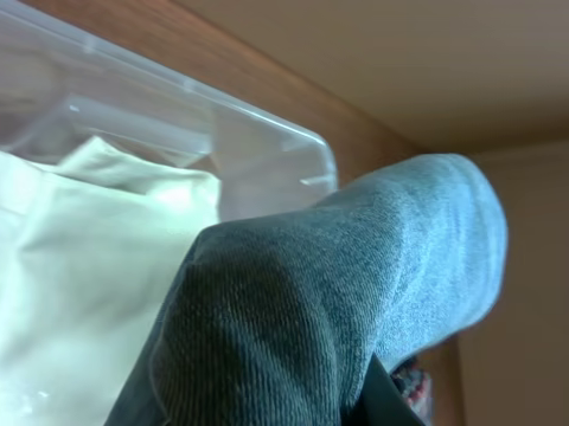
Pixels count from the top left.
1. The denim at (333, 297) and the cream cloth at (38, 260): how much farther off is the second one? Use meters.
0.129 m
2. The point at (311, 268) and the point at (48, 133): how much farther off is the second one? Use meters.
0.141 m
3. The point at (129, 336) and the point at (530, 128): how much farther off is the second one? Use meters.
0.501 m
